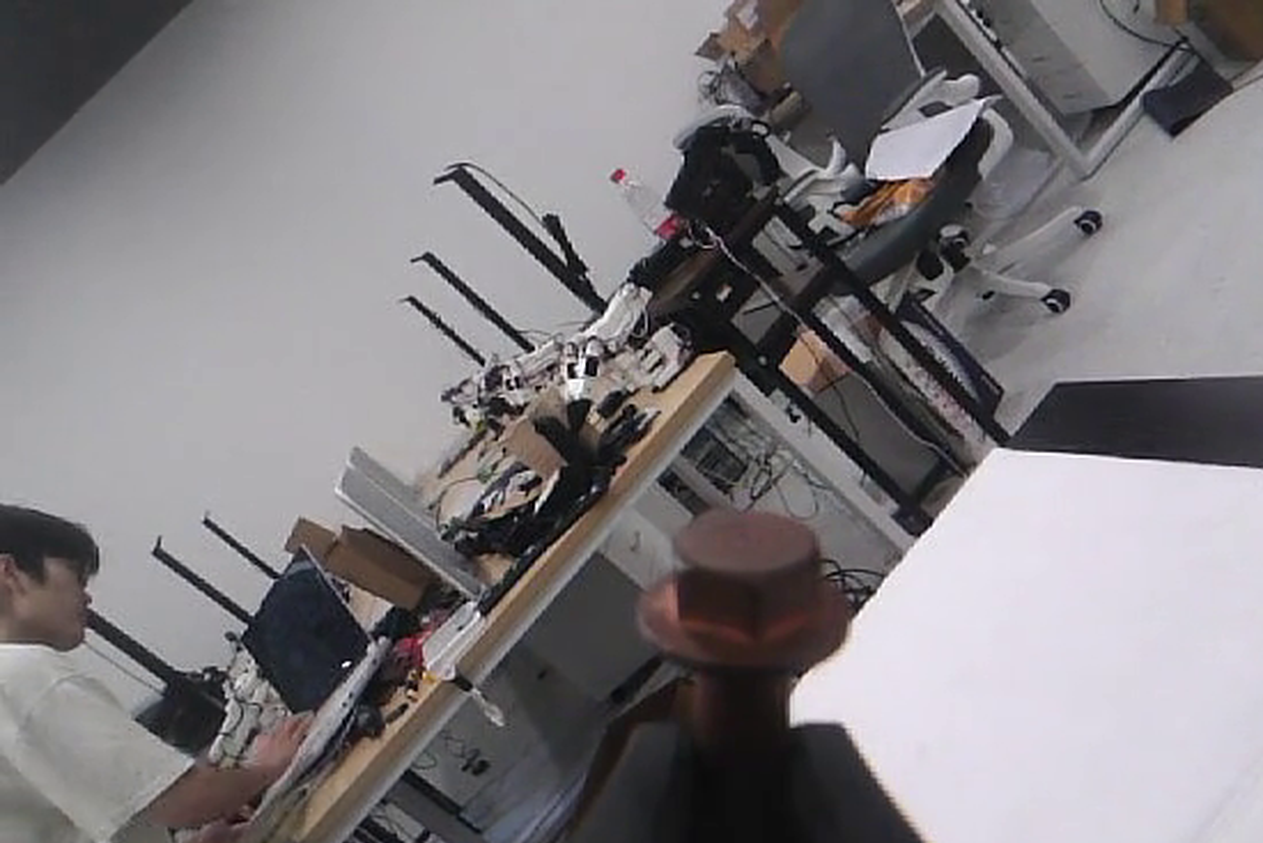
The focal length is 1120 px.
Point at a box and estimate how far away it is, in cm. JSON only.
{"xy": [359, 557], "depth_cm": 223.9}
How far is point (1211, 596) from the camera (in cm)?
57.9
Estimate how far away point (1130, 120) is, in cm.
353.1
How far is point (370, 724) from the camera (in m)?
2.00
